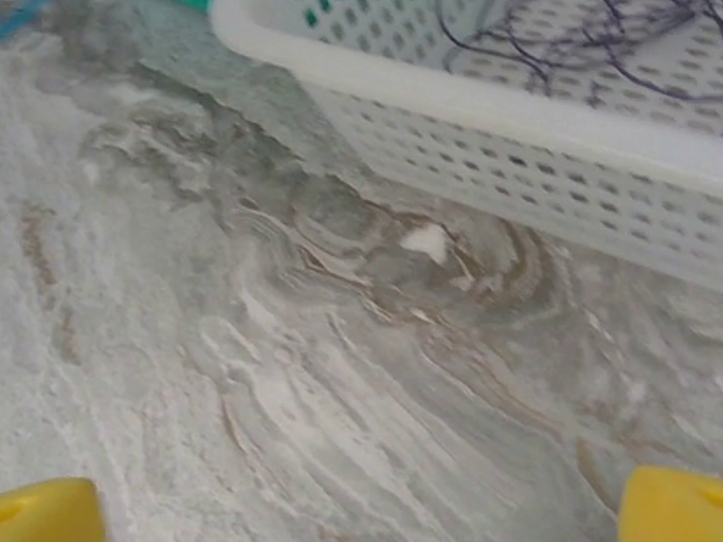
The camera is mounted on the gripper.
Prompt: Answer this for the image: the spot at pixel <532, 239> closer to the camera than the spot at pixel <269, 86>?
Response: Yes

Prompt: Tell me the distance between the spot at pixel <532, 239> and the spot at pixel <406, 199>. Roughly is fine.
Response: 6 cm

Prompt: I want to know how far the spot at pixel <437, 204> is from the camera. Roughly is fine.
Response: 31 cm

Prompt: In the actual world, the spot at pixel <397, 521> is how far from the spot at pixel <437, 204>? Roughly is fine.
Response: 14 cm

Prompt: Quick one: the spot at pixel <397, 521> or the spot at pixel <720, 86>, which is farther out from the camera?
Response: The spot at pixel <720, 86>

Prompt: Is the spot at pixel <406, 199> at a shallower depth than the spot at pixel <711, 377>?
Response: No

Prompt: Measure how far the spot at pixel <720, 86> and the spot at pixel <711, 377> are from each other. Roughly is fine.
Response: 14 cm

